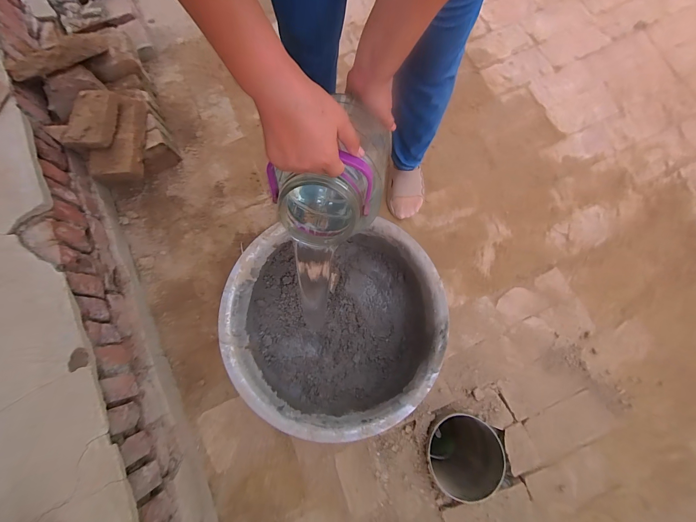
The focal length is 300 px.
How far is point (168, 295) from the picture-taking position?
0.948 metres

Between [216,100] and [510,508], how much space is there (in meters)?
1.567

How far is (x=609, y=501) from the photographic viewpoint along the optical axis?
2.637 feet

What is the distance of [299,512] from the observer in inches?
31.79

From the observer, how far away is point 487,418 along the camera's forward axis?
0.844 m

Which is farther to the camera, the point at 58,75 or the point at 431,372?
the point at 58,75

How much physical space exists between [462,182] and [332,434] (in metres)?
0.847

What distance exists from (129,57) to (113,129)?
286 millimetres

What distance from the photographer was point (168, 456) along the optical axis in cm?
74.6

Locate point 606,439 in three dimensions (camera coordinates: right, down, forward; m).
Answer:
(0.730, 0.504, 0.844)

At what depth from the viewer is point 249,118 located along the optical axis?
1033 mm

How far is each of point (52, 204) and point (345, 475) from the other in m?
1.016

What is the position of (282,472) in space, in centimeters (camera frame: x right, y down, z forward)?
(-18.2, 59.3, 83.9)

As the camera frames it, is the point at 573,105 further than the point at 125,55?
Yes

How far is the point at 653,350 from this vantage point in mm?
894

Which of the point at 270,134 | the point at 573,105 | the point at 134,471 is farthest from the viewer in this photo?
the point at 573,105

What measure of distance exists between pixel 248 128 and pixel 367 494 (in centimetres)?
118.4

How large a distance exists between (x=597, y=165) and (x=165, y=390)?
5.077 ft

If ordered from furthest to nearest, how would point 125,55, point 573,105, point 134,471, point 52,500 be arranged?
1. point 573,105
2. point 125,55
3. point 134,471
4. point 52,500

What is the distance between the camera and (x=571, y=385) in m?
0.879

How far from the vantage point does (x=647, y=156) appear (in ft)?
3.423

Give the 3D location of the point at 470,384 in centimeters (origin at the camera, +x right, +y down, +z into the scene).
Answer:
(36.0, 36.3, 87.7)

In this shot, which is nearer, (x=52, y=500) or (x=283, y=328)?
(x=52, y=500)
